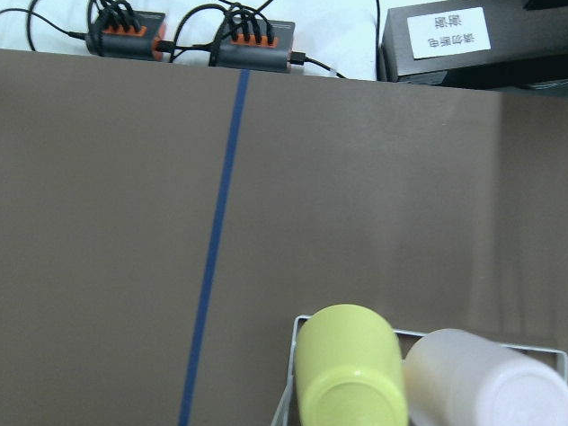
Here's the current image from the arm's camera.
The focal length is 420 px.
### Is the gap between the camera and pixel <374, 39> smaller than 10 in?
nope

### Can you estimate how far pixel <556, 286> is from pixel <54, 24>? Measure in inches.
25.8 in

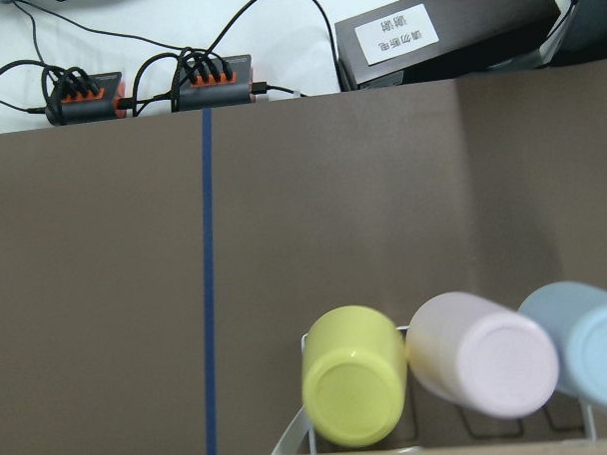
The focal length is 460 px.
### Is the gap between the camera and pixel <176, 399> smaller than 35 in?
yep

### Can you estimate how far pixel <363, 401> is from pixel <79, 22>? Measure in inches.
25.6 in

